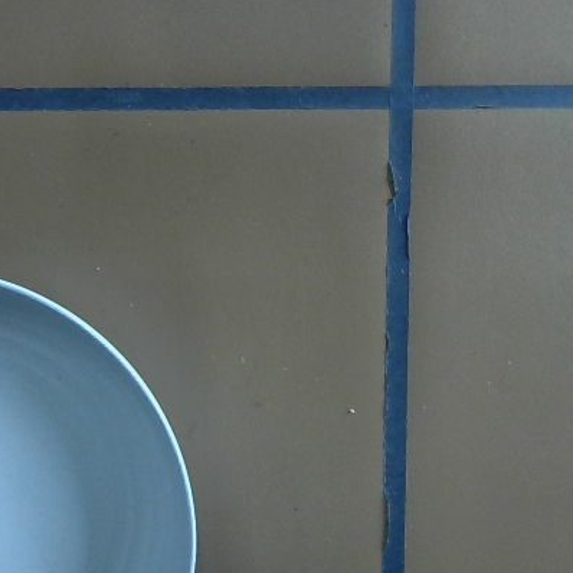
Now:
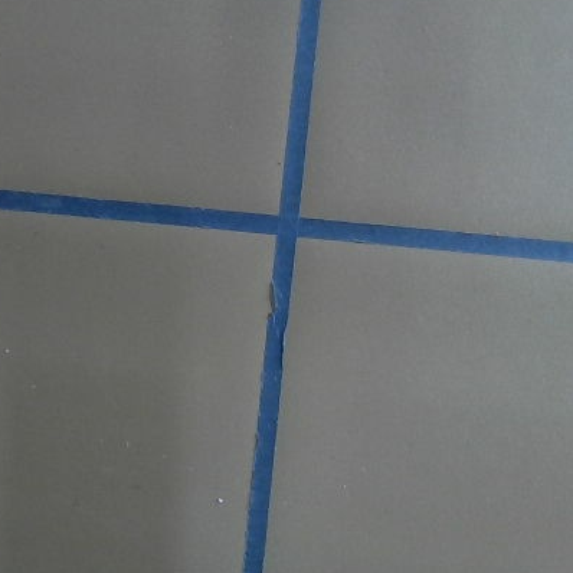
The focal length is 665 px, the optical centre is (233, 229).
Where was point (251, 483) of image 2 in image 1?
[384, 389]
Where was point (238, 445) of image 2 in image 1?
[366, 349]
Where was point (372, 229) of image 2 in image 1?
[499, 91]
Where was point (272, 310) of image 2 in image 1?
[392, 194]
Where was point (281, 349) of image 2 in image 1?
[406, 237]
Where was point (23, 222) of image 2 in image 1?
[101, 122]
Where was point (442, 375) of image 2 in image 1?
out of view
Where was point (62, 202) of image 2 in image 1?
[142, 95]
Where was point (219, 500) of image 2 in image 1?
[350, 411]
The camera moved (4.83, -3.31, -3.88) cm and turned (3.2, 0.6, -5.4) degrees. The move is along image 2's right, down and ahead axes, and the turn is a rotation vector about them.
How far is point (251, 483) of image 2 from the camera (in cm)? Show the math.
In image 1: (384, 389)
Lens distortion: small
Without the rotation = (384, 389) rotated by (-3.2, -0.6, 5.4) degrees = (361, 442)
Disparity in x = 361 - 251 = 110 px
Pixels from centre = 361 - 233 = 128 px
Depth = (focal length * move right - pixels from centre * move ahead) / disparity = (665 * 4.83 - 128 * (-3.88)) / 110 = (3211.95 - (-496.64)) / 110 = 3708.59 / 110 = 33.7 cm
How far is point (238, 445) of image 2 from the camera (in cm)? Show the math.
In image 1: (366, 349)
Lens distortion: small
Without the rotation = (366, 349) rotated by (-3.2, -0.6, 5.4) degrees = (347, 399)
Disparity in x = 347 - 238 = 109 px
Pixels from centre = 347 - 233 = 114 px
Depth = (focal length * move right - pixels from centre * move ahead) / disparity = (665 * 4.83 - 114 * (-3.88)) / 109 = (3211.95 - (-442.32)) / 109 = 3654.27 / 109 = 33.5 cm
